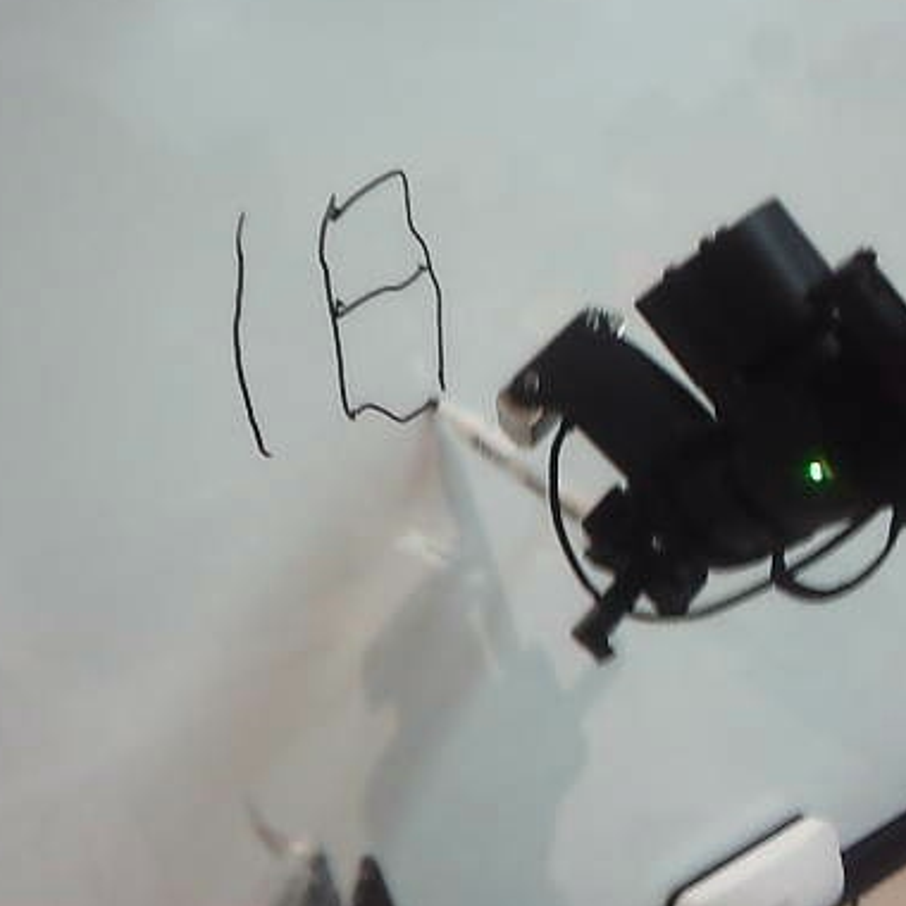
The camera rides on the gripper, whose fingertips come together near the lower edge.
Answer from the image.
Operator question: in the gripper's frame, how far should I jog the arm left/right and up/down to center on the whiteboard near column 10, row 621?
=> left: 19.3 centimeters; down: 22.7 centimeters
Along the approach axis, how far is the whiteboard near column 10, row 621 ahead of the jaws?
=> roughly 33.6 centimeters
